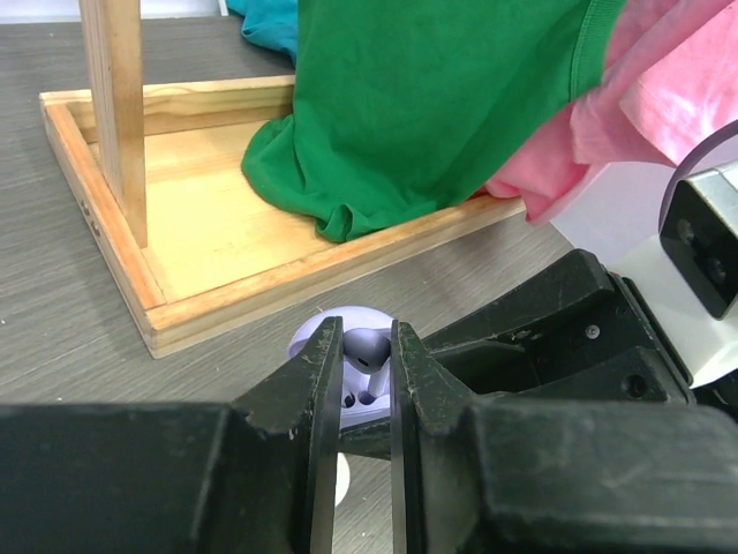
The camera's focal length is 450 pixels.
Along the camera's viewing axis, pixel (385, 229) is 17.3 inches out.
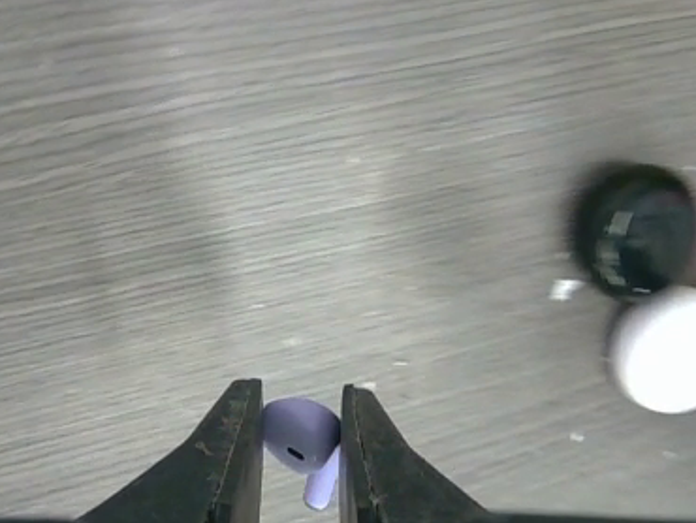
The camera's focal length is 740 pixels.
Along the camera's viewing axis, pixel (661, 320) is 10.8 inches out.
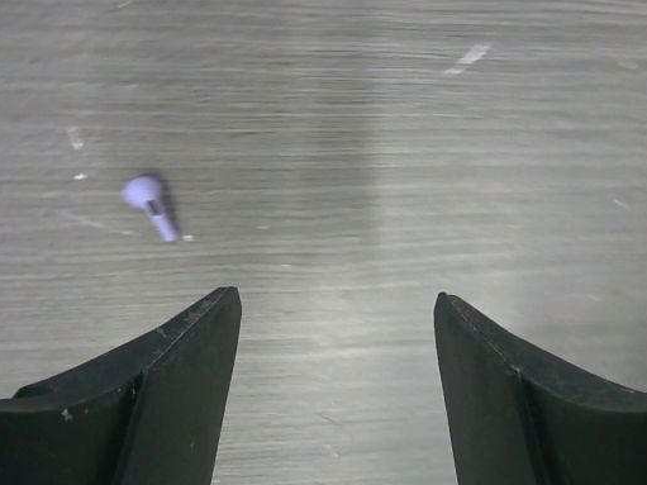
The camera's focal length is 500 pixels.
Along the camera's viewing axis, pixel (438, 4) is 8.9 inches out.
